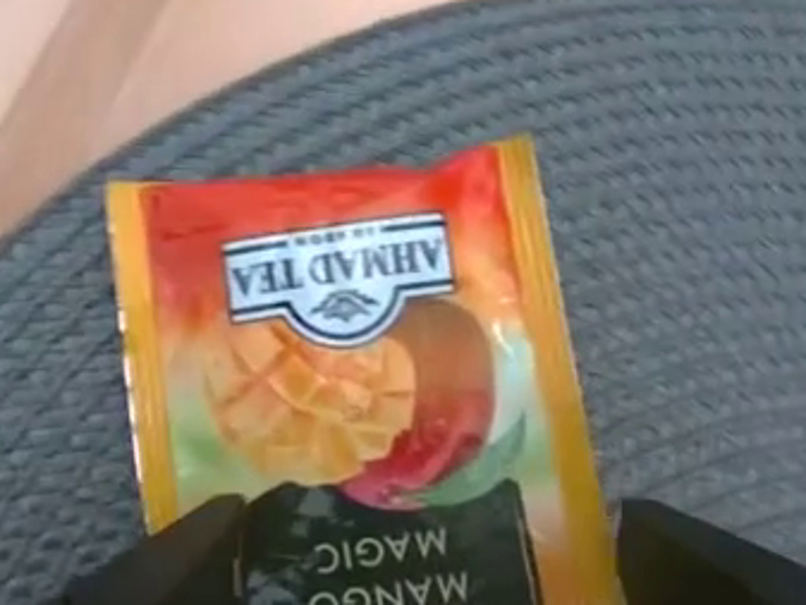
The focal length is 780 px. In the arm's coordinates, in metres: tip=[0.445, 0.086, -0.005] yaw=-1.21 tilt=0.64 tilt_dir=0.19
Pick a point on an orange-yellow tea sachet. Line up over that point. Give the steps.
Orange-yellow tea sachet: pixel (355, 393)
Spot straight below the gripper: (441, 531)
Gap right in the image ~ -0.013 m
Gap up in the image ~ 0.019 m
Image right, in the arm's axes = (cos(yaw), sin(yaw)) = (cos(-1.21), sin(-1.21)) = (0.353, -0.936)
Image up, in the arm's axes = (-sin(yaw), cos(yaw)) = (0.936, 0.353)
Move = gap right * image right + gap up * image up = -0.013 * (0.353, -0.936) + 0.019 * (0.936, 0.353) = (0.013, 0.019) m
Target = tip + move = (0.445, 0.086) + (0.013, 0.019) = (0.458, 0.105) m
Length of the move = sqrt(0.013**2 + 0.019**2) = 0.023 m
Already lined up (within 0.02 m)? 0.023 >= 0.02, so no
